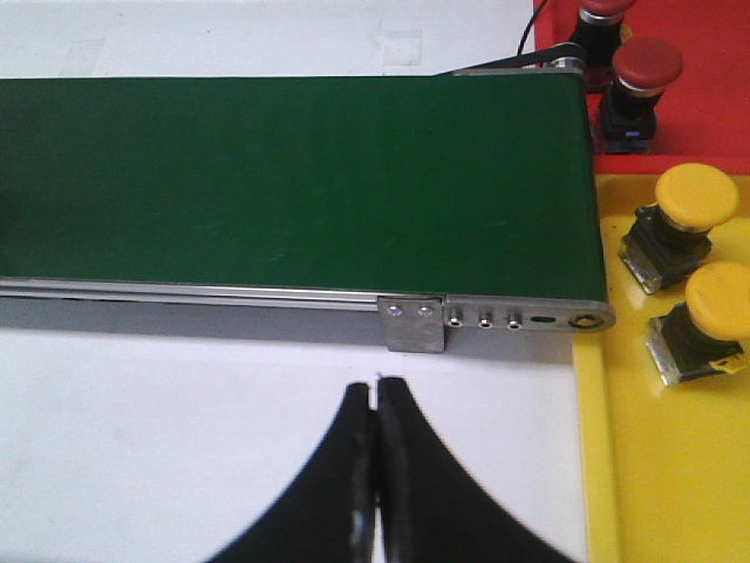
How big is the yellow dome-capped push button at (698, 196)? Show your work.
Real size ≈ 3.6 cm
Edge pixels: (671, 169), (724, 222)
Size in pixels = sqrt((724 - 671)^2 + (222 - 169)^2) = 75 px
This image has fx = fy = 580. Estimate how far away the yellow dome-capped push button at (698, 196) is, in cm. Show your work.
Distance = focal length * real size / size in pixels = 580 * 3.6 / 75 = 27.8 cm
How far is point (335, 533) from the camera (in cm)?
6.5
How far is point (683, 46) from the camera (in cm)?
43.3
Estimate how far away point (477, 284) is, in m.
0.280
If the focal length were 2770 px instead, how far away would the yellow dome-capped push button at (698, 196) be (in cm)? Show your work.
Distance = focal length * real size / size in pixels = 2770 * 3.6 / 75 = 133.0 cm
